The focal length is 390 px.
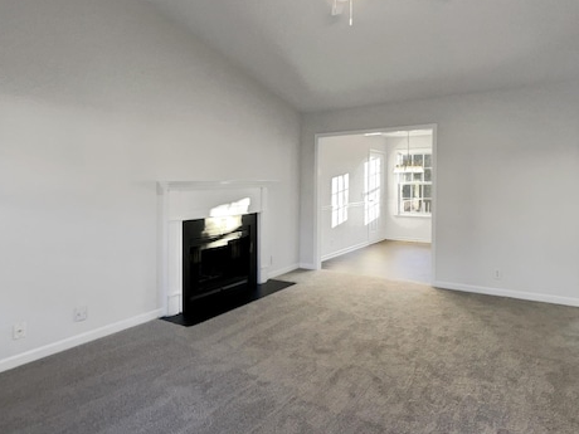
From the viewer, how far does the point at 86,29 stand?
341 centimetres

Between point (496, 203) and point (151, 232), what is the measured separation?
3.89 metres

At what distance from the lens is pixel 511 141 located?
4.30 meters

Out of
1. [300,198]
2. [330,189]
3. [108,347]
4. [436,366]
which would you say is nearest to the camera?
[436,366]

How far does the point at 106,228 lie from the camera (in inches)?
143

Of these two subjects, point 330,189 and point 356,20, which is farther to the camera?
point 330,189

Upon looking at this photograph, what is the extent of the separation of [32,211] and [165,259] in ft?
4.15

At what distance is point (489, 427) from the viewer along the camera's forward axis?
6.80ft

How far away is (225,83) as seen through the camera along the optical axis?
4710mm

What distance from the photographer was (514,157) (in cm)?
430

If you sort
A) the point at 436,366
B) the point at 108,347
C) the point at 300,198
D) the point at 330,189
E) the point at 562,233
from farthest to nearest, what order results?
the point at 330,189
the point at 300,198
the point at 562,233
the point at 108,347
the point at 436,366

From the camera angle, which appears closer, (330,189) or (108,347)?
(108,347)

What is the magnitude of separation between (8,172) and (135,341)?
5.39 ft

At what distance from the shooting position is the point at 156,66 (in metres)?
3.97

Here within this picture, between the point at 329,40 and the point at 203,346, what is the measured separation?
3209 millimetres

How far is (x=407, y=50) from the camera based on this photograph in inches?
155

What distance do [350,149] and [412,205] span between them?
250 cm

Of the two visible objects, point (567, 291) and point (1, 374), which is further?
point (567, 291)

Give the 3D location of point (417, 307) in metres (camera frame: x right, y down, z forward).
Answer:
(1.41, 0.99, 4.14)

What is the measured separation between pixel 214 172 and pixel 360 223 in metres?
4.49

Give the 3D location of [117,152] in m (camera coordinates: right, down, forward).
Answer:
(-1.54, -0.59, 3.68)

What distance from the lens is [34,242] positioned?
10.4 ft

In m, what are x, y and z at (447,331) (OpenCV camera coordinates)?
(1.46, 1.05, 3.45)
